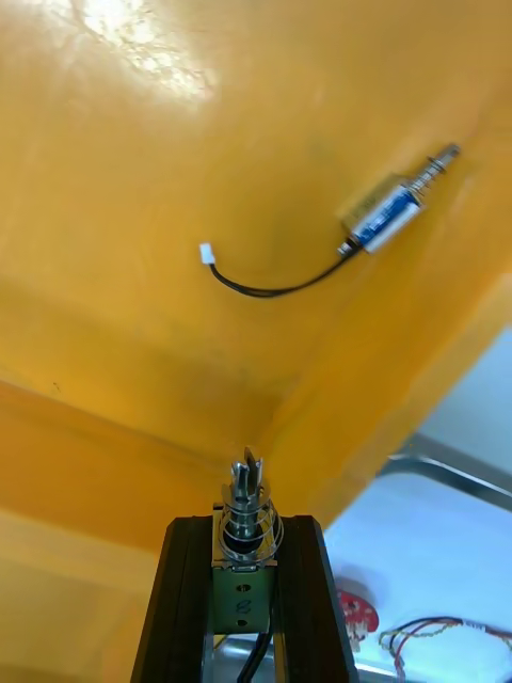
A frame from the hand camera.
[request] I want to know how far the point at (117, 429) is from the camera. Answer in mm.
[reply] Around 227mm.
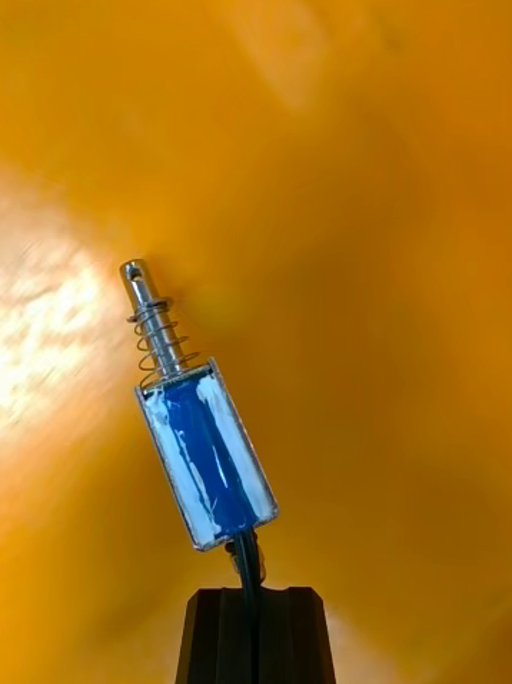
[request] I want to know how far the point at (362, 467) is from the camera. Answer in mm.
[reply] Around 133mm.
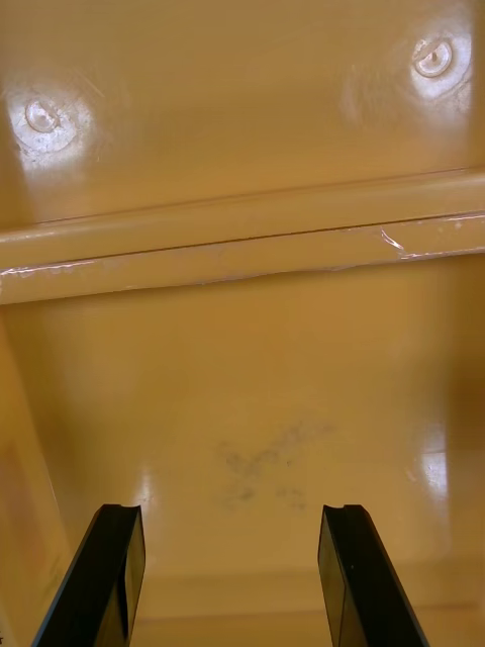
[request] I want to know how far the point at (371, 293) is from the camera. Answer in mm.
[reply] Around 232mm.
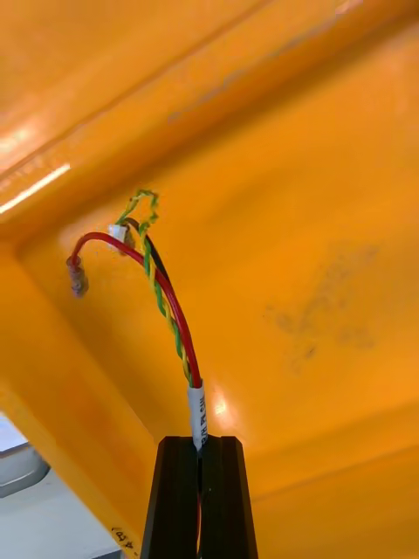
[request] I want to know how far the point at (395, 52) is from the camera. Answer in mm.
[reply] Around 169mm.
